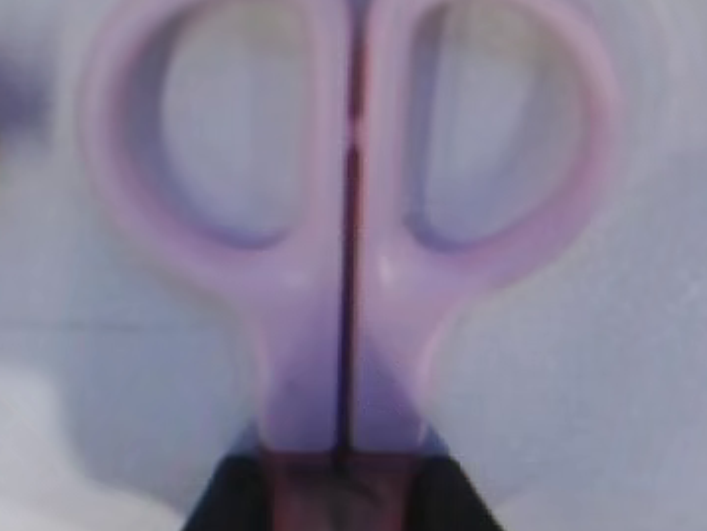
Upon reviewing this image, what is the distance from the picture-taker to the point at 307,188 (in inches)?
3.86

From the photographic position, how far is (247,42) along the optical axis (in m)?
0.095

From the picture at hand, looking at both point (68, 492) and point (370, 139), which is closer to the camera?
point (370, 139)

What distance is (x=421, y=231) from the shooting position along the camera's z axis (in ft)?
0.335

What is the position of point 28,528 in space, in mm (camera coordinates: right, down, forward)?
(-40, 33, 120)

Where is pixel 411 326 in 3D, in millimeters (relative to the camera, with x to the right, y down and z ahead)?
(6, 7, 104)

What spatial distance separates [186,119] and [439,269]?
1.18 inches

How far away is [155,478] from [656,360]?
0.201 feet

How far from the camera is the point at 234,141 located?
99 millimetres

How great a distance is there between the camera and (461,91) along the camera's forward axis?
0.097m

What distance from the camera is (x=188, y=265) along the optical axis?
0.100m

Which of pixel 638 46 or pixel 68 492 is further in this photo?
pixel 68 492

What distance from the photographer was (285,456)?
0.356ft

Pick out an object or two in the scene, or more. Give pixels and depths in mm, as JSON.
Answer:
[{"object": "pink scissors", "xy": [342, 310], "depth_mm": 105}]

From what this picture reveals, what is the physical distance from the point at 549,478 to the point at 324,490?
0.096ft

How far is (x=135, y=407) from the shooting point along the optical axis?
4.45 inches
